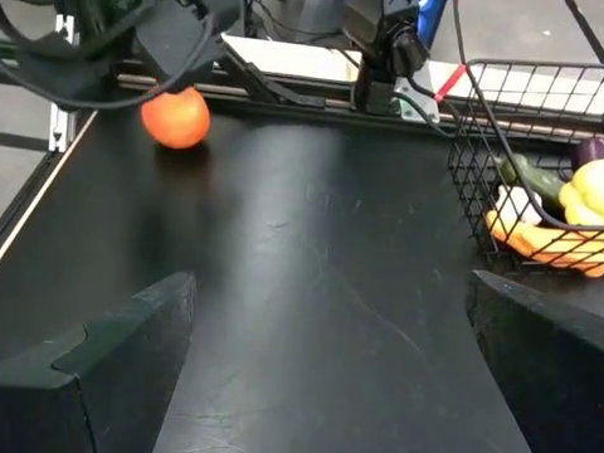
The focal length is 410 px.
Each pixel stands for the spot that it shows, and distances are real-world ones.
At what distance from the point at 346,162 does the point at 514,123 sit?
248 millimetres

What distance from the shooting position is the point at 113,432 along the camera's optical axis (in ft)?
0.229

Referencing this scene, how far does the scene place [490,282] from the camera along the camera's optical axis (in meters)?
0.097

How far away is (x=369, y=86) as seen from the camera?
49.9cm

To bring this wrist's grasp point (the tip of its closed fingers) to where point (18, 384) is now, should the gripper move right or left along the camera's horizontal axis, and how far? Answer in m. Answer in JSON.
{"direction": "left", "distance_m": 0.047}

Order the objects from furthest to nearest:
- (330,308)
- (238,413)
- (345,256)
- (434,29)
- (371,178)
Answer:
(434,29) → (371,178) → (345,256) → (330,308) → (238,413)

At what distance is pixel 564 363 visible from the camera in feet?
0.239

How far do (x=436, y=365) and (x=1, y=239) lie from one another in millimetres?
425

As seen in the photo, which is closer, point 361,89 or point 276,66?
point 361,89

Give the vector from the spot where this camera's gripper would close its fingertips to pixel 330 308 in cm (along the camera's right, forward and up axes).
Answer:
(1.5, 26.8, -5.7)

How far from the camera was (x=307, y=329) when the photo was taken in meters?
0.363

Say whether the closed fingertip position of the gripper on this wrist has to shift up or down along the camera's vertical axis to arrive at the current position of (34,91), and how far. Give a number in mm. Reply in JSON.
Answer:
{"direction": "up", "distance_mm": 121}

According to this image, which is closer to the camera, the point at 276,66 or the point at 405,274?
the point at 405,274

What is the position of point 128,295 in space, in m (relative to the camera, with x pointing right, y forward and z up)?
(-0.157, 0.372, -0.062)

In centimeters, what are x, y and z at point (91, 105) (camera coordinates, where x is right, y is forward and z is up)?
(-16.6, 32.3, 9.6)

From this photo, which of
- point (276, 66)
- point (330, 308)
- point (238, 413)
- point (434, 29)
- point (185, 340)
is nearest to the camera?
point (185, 340)

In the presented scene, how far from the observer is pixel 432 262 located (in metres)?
0.416

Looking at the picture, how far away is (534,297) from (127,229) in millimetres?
400

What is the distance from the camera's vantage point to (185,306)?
0.099 meters

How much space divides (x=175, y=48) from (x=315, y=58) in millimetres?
362

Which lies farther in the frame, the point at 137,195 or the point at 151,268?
the point at 137,195

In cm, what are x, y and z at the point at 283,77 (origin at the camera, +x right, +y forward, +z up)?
(-2.5, 56.6, 20.6)

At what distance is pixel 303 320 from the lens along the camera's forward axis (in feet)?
1.207

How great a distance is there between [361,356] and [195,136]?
29.1cm

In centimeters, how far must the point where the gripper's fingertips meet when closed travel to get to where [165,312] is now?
4.5

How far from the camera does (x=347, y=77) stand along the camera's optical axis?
23.86 inches

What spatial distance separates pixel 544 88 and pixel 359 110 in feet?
0.992
